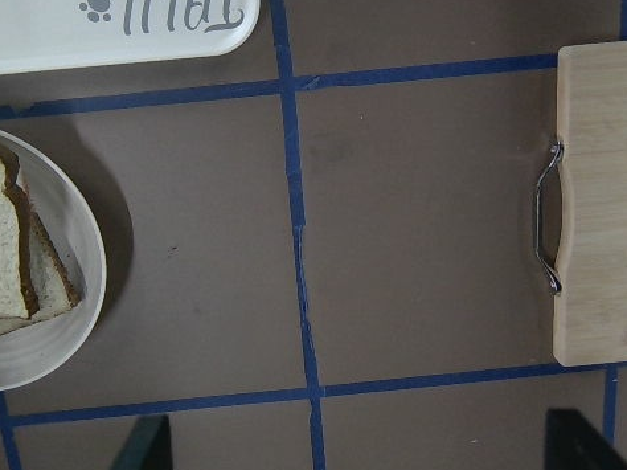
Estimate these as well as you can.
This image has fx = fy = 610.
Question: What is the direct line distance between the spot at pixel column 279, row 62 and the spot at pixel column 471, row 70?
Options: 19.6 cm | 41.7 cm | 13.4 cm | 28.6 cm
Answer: 13.4 cm

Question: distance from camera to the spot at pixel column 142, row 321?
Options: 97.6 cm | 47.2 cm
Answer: 47.2 cm

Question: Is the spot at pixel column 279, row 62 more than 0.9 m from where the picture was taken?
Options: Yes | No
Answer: No

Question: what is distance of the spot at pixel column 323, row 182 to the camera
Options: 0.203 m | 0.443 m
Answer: 0.443 m

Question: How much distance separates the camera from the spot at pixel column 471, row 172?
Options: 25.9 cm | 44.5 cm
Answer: 44.5 cm

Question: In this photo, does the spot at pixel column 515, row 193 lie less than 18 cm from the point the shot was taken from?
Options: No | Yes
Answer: No

